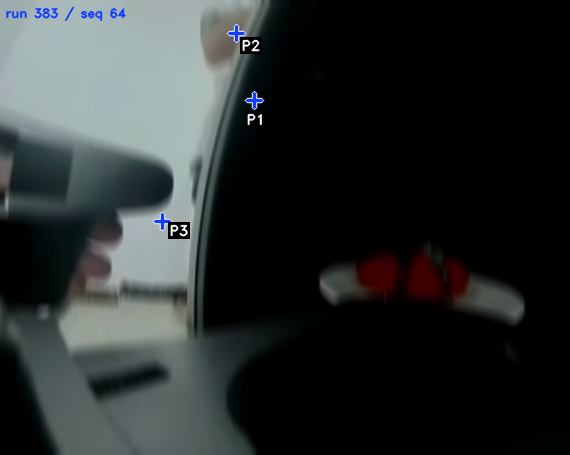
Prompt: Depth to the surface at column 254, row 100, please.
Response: Roughly 0.182 m

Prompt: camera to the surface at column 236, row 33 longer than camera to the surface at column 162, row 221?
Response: No

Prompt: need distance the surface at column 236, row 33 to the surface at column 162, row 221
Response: Roughly 1.572 m

